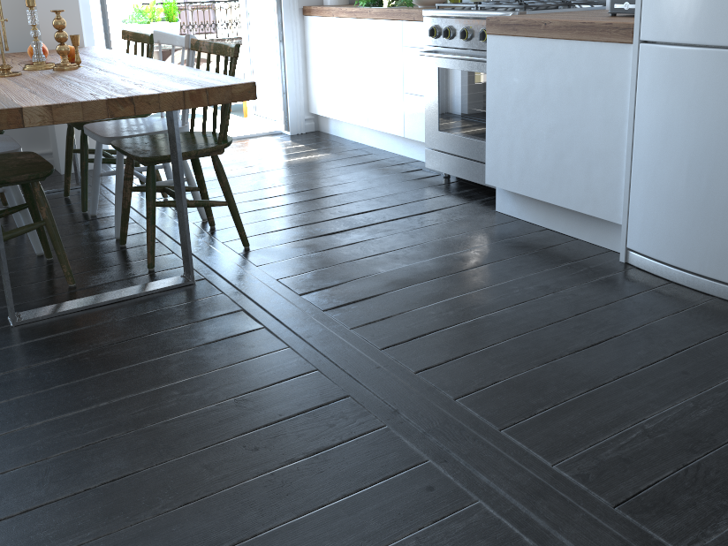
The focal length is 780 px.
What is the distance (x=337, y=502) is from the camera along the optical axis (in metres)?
1.68

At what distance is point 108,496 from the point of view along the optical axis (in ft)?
5.68

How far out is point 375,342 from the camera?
7.76 feet

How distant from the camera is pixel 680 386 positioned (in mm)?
2054

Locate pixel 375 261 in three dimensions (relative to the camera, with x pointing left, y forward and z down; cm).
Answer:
(-5, 301, -4)

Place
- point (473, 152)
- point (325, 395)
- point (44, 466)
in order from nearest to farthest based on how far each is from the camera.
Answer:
1. point (44, 466)
2. point (325, 395)
3. point (473, 152)

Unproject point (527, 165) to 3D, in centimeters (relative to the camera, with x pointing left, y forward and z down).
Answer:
(-69, 322, -45)

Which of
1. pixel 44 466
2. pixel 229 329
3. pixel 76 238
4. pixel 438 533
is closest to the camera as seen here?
pixel 438 533

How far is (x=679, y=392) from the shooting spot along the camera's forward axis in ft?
6.65

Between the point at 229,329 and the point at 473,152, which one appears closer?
the point at 229,329

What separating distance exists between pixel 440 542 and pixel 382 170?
303cm

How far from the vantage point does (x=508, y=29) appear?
3123 millimetres

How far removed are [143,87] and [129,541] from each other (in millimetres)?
1594

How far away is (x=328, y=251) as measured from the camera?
3.14 m

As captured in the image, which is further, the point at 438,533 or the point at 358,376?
the point at 358,376

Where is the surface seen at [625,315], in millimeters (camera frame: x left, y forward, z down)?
(-831, 2465, 135)

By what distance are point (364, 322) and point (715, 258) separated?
117 cm

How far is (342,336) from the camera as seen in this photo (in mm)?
2408

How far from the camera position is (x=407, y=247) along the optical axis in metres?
3.14

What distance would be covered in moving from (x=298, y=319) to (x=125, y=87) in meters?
1.00

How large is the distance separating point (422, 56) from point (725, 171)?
2158 mm

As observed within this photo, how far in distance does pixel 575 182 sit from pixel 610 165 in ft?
0.65

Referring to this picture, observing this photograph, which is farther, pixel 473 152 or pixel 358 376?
pixel 473 152
